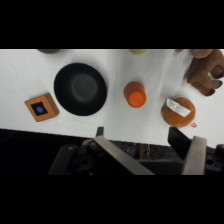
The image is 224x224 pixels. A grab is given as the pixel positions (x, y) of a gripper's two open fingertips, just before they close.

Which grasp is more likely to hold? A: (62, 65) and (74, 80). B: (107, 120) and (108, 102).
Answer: A

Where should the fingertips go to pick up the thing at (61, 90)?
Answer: [[55, 67], [73, 89]]

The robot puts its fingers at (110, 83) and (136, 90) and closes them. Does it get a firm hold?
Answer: No

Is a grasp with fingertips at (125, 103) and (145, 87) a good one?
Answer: Yes

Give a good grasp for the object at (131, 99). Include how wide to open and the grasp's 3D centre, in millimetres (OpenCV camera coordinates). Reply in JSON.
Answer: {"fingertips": [[123, 99], [146, 89]], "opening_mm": 83, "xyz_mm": [73, -62, 396]}

